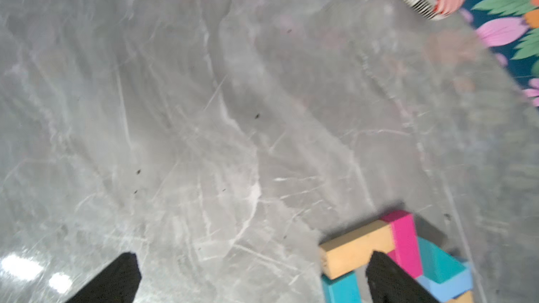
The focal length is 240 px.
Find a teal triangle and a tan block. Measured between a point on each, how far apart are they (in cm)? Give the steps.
Teal triangle: at (442, 266), depth ≈ 23.6 cm
Tan block: at (346, 252), depth ≈ 22.2 cm
Difference across the image ≈ 10.1 cm
Depth difference = 23.6 − 22.2 = 1.4 cm
Total distance = √(difference across the image² + depth difference²) = √(10.1² + 1.4²) = 10.2 cm
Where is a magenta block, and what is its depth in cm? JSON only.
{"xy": [406, 254], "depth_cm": 24.1}
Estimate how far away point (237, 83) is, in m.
0.211
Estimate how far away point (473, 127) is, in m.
0.302
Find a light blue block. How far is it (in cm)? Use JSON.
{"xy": [341, 293], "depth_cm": 21.8}
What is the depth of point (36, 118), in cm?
16.7
